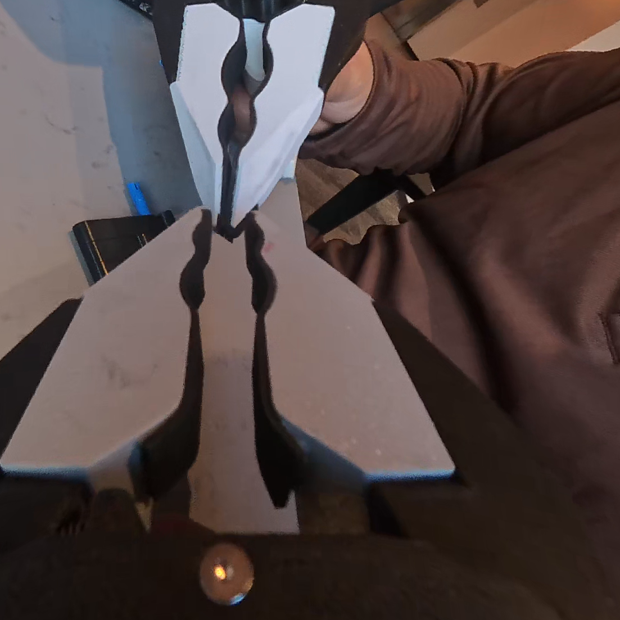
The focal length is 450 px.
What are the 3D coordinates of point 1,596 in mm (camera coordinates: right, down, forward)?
(-33, 30, 47)

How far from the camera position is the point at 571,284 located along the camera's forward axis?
1.010 feet

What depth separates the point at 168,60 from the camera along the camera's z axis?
0.535 ft

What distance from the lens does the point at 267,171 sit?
0.522 ft

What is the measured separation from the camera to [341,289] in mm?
101

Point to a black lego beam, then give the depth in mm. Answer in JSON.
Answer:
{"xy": [111, 243], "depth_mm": 152}

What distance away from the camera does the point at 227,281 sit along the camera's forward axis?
212mm

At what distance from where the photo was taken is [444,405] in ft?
0.27

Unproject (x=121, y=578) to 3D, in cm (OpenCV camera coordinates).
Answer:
(-2.1, 2.9, 5.0)

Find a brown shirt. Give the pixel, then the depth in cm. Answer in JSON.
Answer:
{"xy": [566, 301], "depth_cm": 30.5}

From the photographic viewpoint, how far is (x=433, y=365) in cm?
8.7

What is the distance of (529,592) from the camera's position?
0.06m
